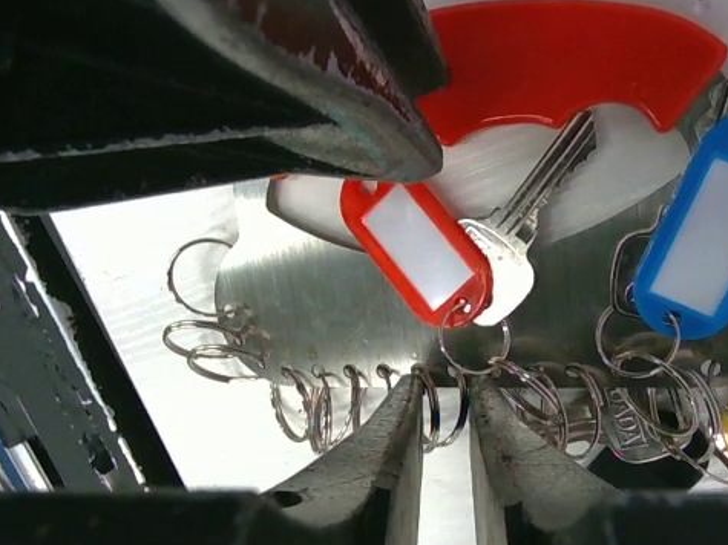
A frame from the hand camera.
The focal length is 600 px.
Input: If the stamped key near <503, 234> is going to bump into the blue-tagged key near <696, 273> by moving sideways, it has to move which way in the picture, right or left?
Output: right
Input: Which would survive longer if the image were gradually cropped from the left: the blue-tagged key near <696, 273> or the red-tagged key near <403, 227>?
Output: the blue-tagged key
